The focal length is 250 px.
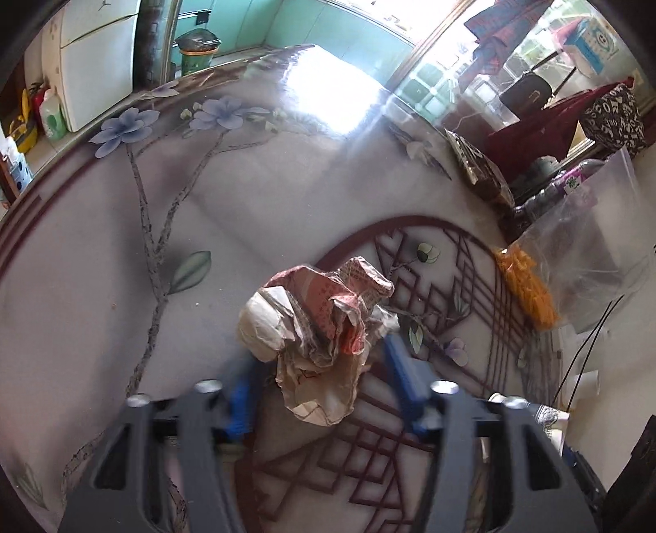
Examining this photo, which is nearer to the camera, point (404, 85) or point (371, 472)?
point (371, 472)

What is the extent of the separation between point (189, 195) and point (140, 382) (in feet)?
0.38

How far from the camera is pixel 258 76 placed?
0.22 metres

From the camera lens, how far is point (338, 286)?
0.10 m

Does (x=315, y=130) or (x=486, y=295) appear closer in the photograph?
(x=315, y=130)

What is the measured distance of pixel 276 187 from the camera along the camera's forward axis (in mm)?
170

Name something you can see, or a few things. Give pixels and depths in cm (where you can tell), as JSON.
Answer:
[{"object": "red-and-cream wad", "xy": [323, 323], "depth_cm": 9.8}, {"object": "green waste bin", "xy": [199, 53]}]

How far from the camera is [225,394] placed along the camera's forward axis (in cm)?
7.1

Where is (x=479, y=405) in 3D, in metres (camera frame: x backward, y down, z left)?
(-0.064, 0.042, -0.049)

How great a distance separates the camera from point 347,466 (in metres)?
0.12

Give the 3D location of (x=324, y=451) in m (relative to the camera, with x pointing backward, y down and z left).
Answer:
(-0.119, 0.100, 0.002)

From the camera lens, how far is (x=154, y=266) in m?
0.12

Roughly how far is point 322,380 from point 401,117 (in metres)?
0.38

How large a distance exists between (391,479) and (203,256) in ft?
0.61

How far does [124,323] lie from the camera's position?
9.8 cm

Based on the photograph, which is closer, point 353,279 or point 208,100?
point 353,279

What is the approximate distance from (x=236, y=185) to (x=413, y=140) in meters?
0.26

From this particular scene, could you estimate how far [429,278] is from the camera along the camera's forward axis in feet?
0.67
